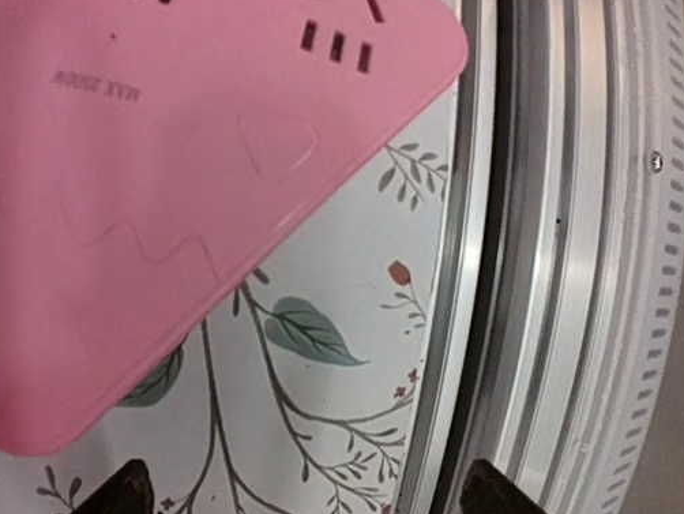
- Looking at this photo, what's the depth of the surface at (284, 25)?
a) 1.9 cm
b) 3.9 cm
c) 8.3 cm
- c)
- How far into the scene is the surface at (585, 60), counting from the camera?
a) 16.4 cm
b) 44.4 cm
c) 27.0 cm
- a)
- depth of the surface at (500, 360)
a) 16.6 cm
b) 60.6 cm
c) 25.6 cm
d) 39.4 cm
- a)
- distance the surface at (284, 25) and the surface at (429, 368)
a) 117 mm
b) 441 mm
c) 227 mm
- a)
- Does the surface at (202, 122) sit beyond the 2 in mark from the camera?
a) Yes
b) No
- a)
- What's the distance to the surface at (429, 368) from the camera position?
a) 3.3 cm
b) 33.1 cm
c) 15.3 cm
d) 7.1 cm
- c)
